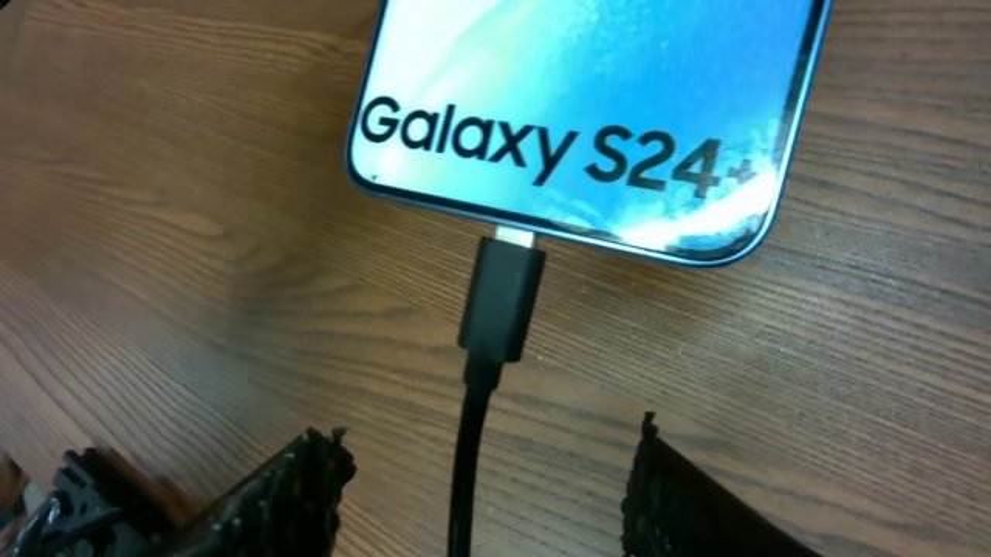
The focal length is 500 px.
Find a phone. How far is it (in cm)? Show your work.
Pixel: (582, 121)
Edges: (350, 133), (796, 133)
Size in pixels = 796 - 350 = 446 px
Physical size ~ 8.4 cm
Distance from the camera = focal length * physical size / size in pixels = 500 * 8.4 / 446 = 9.4 cm
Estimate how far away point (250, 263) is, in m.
0.364
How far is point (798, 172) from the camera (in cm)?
22.8
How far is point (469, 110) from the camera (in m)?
0.099
